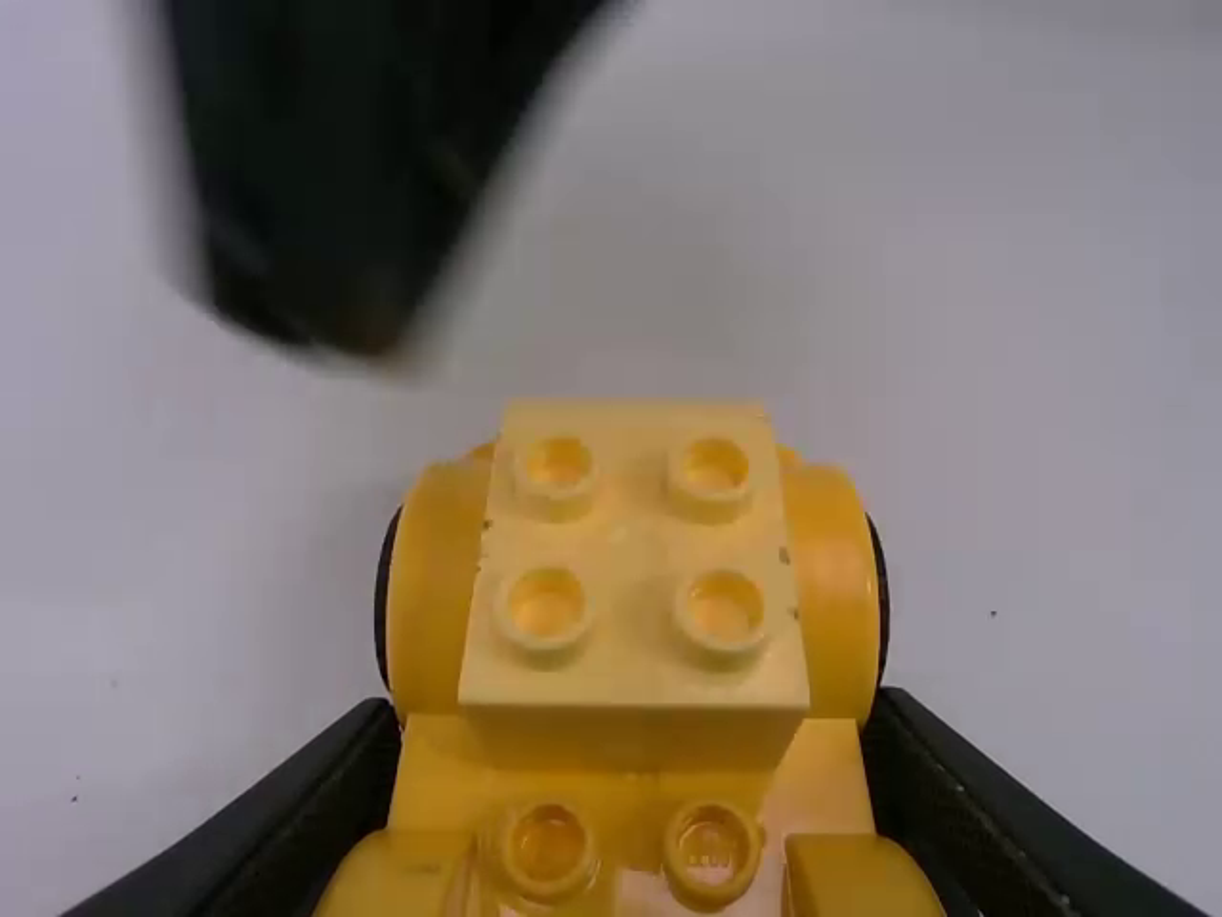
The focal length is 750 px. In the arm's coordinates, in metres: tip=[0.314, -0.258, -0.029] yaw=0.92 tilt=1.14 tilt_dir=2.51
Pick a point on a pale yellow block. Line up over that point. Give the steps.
Pale yellow block: pixel (631, 575)
Spot straight below the gripper: (631, 736)
Gap right in the picture ≈ 0.002 m
Gap up in the picture ≈ 0.003 m
Picture right, in the arm's axes = (cos(yaw), sin(yaw)) = (cos(0.92), sin(0.92)) = (0.606, 0.796)
Picture up, in the arm's axes = (-sin(yaw), cos(yaw)) = (-0.796, 0.606)
Move = gap right × picture right + gap up × picture up = 0.002 × (0.606, 0.796) + 0.003 × (-0.796, 0.606) = (-0.001, 0.003) m
Target = tip + move = (0.314, -0.258) + (-0.001, 0.003) = (0.313, -0.255) m
Length of the move = √((-0.001)² + 0.003²) = 0.003 m
Lined up before the move (within 0.02 m)? 0.003 < 0.02, so yes
